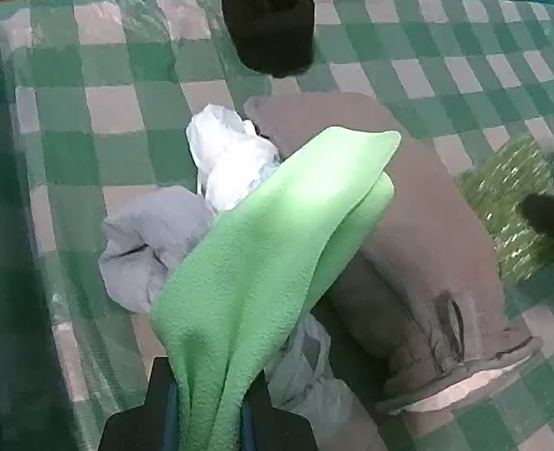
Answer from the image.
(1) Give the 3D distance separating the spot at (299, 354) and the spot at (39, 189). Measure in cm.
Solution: It's about 14.5 centimeters.
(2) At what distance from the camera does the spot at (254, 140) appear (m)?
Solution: Close to 0.242 meters.
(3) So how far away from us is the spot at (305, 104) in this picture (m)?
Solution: I'd say 0.291 meters.
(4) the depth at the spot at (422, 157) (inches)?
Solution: About 10.7 inches from the camera.
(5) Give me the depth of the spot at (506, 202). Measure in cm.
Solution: The camera is 25.8 centimeters from the spot at (506, 202).
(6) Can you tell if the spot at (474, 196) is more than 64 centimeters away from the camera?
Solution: No.
